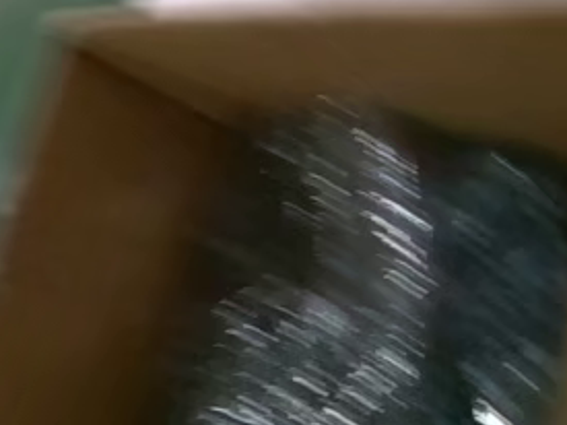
**Tell me the distance from the camera to pixel [192, 110].**
37.9 centimeters

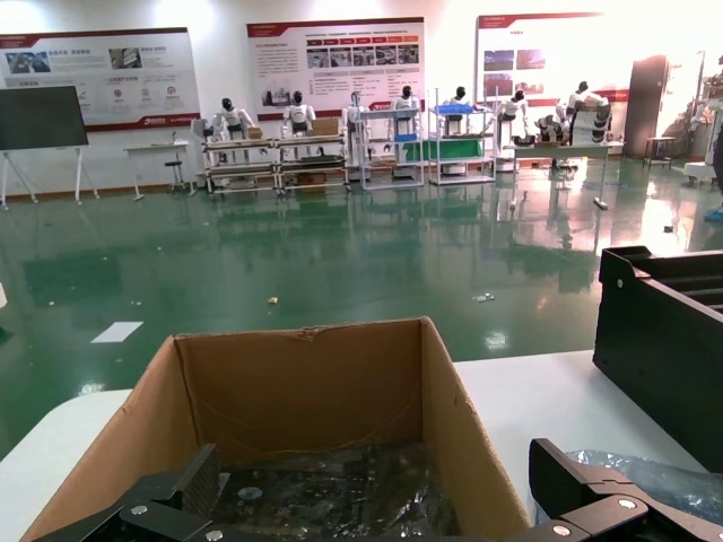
**Tell me the distance from the camera to pixel [411, 344].**
41.5 centimeters

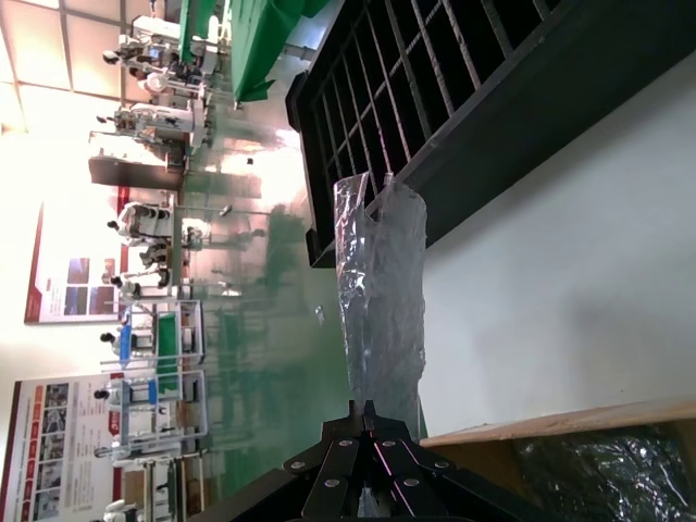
**Tell me the distance from the camera to pixel [287, 422].**
341.9 centimeters

